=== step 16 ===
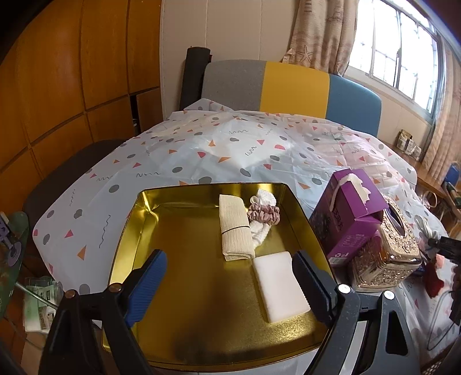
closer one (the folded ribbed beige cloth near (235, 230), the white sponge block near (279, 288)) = white sponge block
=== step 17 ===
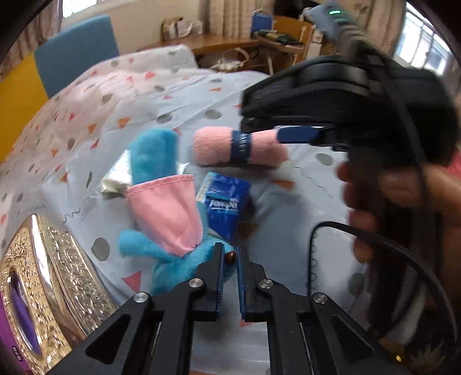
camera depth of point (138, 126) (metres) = 0.283
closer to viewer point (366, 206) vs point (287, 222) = point (366, 206)
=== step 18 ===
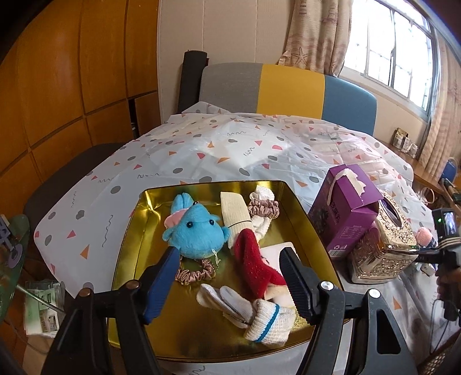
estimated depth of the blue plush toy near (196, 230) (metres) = 0.212
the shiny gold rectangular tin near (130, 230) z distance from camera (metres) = 0.236
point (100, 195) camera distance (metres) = 0.375
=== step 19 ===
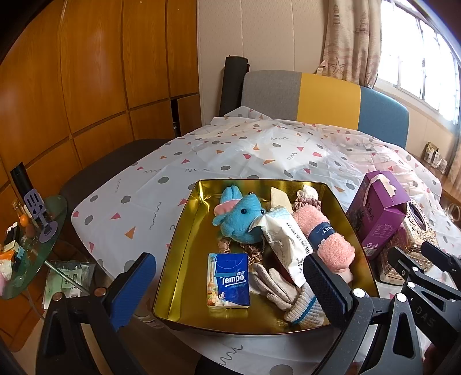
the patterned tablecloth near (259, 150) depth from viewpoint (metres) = 0.579
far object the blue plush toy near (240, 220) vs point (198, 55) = point (198, 55)
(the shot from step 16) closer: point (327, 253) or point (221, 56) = point (327, 253)
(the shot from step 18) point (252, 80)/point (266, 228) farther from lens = point (252, 80)
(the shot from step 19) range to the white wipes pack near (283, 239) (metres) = 0.202
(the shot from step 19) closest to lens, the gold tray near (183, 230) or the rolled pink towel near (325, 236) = rolled pink towel
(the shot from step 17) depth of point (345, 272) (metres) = 0.162
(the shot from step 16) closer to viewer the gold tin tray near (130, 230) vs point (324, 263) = point (324, 263)
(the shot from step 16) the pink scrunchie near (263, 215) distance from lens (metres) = 0.276
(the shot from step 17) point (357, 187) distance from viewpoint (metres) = 0.082
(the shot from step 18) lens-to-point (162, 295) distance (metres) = 0.074
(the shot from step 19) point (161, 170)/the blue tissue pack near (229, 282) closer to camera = blue tissue pack near (229, 282)
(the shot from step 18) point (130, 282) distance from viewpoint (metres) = 0.068
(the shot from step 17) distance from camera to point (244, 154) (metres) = 0.226
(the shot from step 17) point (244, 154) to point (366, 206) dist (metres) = 0.169
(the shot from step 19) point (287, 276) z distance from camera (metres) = 0.189
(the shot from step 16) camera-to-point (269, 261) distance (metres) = 0.226
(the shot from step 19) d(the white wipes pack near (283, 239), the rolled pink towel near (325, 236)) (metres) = 0.071
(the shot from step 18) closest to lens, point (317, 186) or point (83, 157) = point (317, 186)
